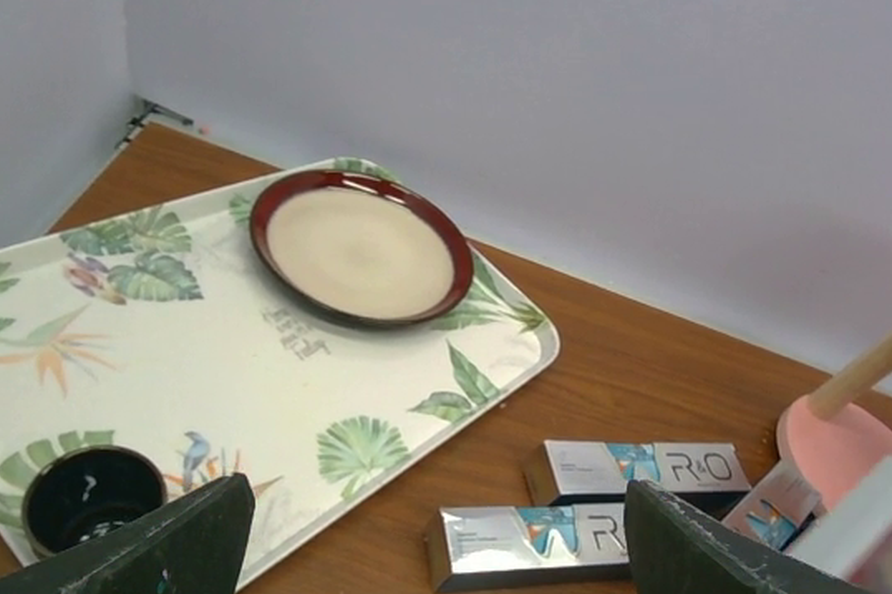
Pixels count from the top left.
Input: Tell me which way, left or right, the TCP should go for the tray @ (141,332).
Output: Left.
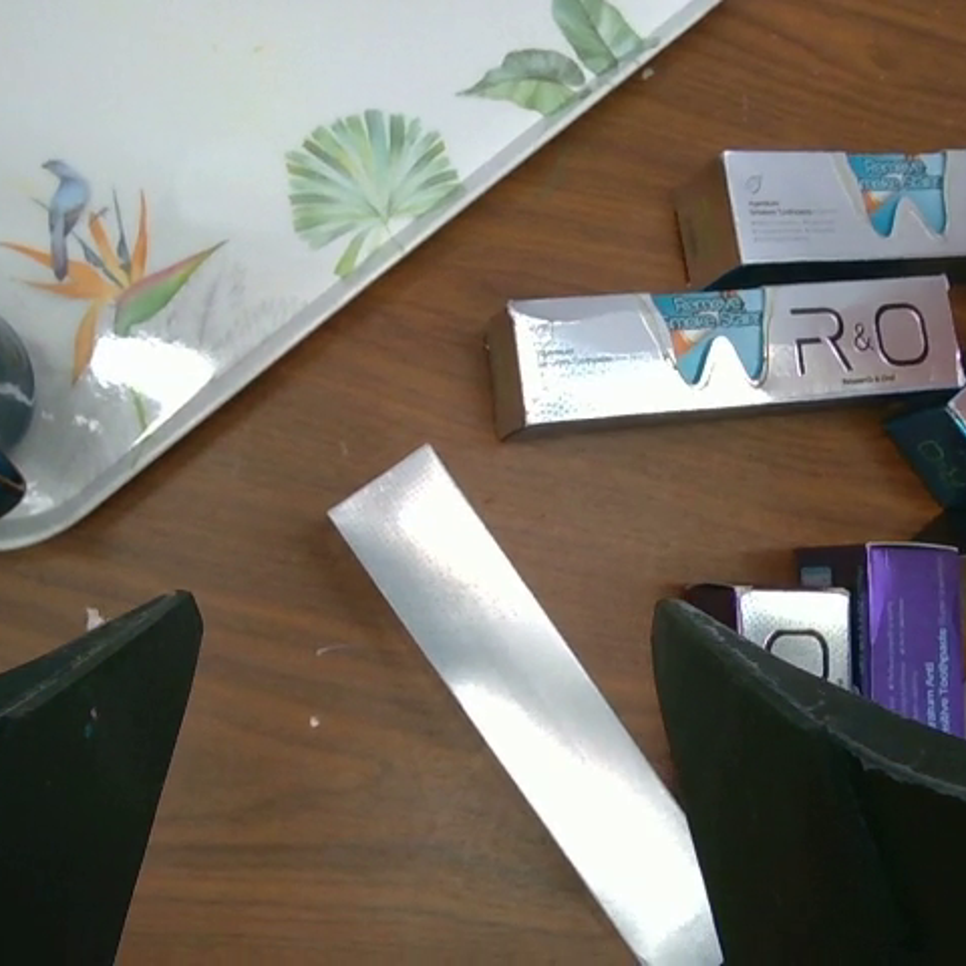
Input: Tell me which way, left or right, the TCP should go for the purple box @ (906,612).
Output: Right.
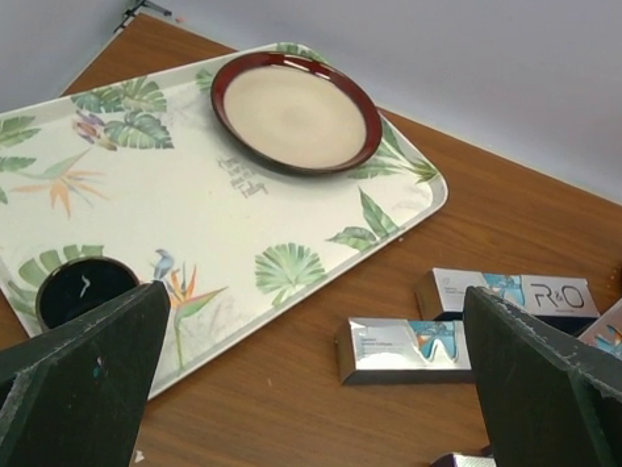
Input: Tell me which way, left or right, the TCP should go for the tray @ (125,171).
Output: Left.
